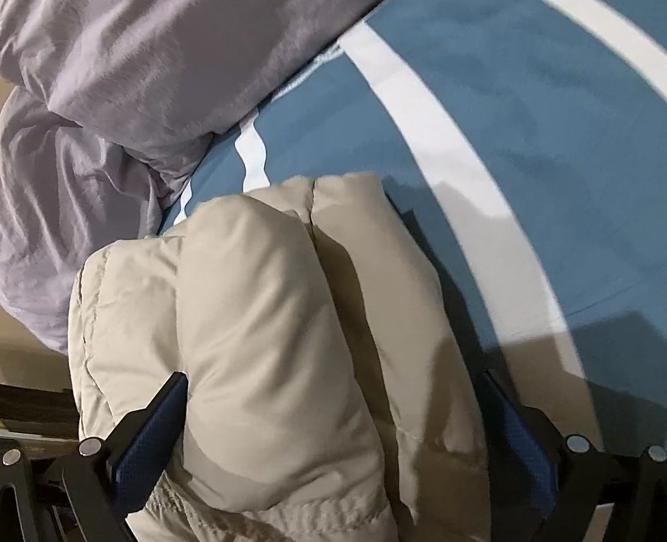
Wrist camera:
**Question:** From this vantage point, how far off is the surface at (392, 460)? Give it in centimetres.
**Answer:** 8.5 centimetres

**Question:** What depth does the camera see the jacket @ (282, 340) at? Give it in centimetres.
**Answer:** 8.2 centimetres

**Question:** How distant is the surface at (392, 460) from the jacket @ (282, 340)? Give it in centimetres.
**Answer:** 4.9 centimetres

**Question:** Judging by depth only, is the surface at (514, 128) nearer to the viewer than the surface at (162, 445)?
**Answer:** no

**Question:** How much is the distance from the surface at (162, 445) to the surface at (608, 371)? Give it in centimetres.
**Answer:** 15.6 centimetres

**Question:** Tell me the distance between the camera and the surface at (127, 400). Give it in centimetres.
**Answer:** 11.2 centimetres

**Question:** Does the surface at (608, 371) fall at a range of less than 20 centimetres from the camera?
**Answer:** yes

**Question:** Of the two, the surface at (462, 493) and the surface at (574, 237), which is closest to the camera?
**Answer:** the surface at (462, 493)

